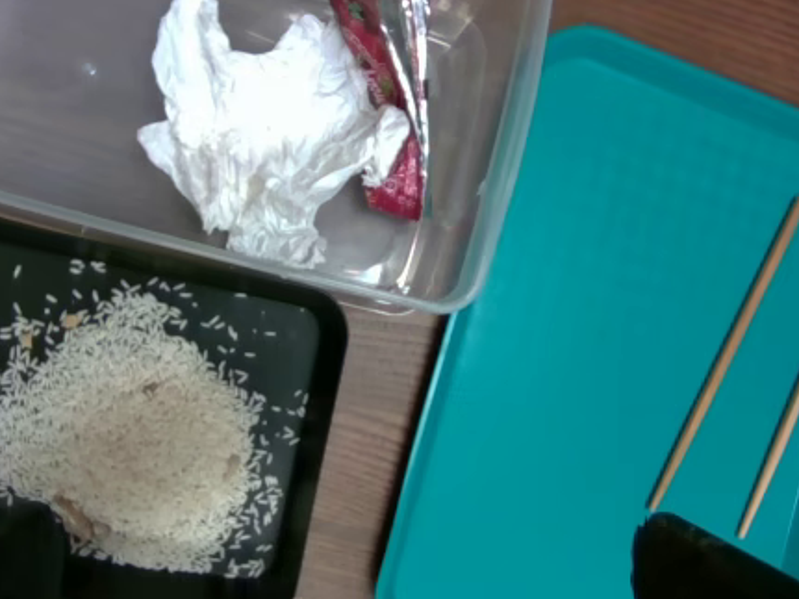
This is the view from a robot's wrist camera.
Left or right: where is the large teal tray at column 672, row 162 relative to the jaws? Easy: right.
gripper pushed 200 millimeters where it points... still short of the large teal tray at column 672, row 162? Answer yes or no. yes
